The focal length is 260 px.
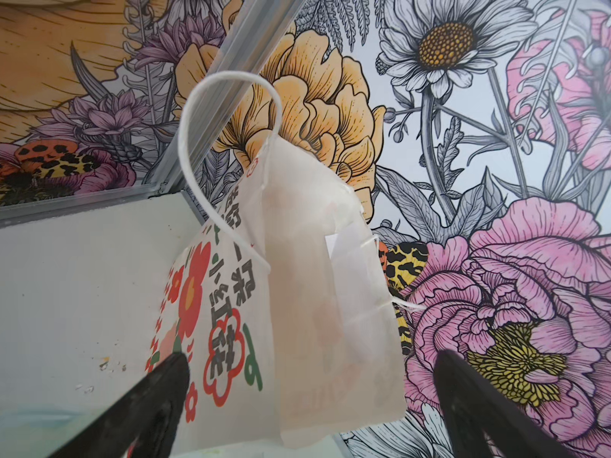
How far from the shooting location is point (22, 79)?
0.233m

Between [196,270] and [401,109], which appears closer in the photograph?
[196,270]

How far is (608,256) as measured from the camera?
231 millimetres

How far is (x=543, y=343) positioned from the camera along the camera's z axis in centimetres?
27.4

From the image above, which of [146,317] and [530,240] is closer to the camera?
[530,240]

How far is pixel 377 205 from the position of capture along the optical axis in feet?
1.068

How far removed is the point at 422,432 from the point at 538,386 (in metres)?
0.169

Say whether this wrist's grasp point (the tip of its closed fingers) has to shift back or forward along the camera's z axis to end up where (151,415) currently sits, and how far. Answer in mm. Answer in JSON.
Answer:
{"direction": "back", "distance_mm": 17}

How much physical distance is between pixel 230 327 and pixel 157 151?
14.30 inches

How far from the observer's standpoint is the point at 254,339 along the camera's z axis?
0.481 feet

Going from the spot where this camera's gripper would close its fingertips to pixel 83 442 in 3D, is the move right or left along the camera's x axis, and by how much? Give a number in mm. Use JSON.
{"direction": "left", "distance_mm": 54}

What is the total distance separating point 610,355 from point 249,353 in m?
0.353

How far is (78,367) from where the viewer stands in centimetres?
28.0

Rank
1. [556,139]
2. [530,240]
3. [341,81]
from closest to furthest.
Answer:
[556,139] < [530,240] < [341,81]

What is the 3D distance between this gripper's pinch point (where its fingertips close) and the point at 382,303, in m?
0.151

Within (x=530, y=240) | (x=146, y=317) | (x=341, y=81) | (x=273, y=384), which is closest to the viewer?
(x=273, y=384)

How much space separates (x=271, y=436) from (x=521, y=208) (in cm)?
29.1

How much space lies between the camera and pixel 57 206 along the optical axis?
0.377 metres

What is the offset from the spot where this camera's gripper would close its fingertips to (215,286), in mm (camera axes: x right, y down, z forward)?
(-73, -6, 110)

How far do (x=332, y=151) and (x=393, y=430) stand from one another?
40.5 cm

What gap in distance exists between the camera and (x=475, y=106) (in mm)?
250

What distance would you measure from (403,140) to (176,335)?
31.0 centimetres

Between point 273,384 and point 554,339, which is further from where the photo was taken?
point 554,339

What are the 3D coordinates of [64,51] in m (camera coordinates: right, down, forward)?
(-0.216, -0.149, 0.234)

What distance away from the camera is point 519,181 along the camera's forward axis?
0.249 m

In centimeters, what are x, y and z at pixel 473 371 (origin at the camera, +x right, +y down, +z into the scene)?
(5.2, 4.1, 7.8)

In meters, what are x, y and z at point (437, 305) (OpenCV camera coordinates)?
(0.166, 0.090, 0.320)
